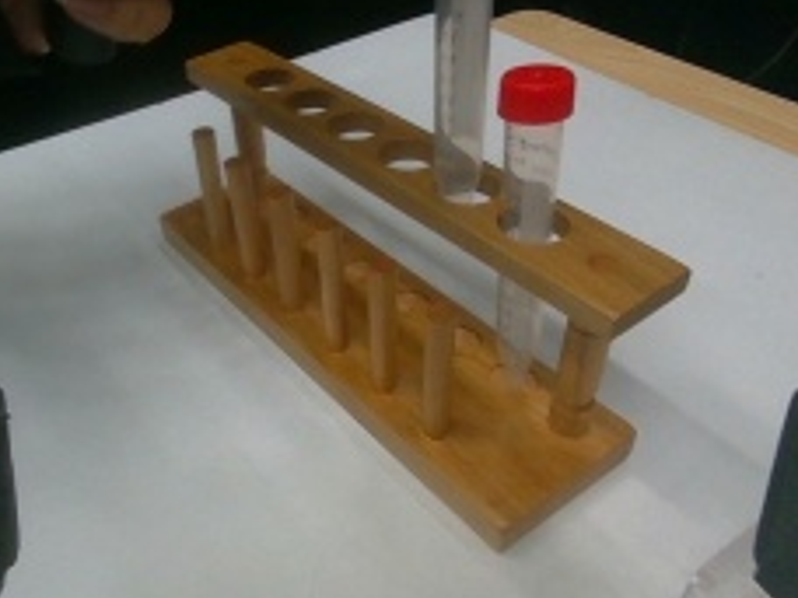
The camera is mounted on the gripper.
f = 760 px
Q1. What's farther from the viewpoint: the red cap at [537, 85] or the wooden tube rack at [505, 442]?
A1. Probably the wooden tube rack.

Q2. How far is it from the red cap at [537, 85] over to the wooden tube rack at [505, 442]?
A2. They're about 12.1 cm apart.

